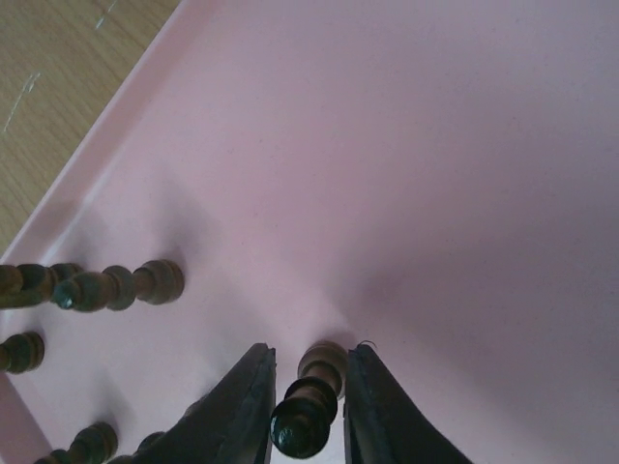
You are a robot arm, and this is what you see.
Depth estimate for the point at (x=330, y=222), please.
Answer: around 12.5 centimetres
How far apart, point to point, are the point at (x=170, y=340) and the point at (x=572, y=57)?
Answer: around 16.0 centimetres
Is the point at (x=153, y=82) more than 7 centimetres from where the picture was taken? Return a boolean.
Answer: true
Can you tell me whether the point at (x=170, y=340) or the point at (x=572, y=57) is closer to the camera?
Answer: the point at (x=572, y=57)
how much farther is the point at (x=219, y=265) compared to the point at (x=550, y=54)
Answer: around 3.0 centimetres
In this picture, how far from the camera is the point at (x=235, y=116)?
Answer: around 13.9 centimetres
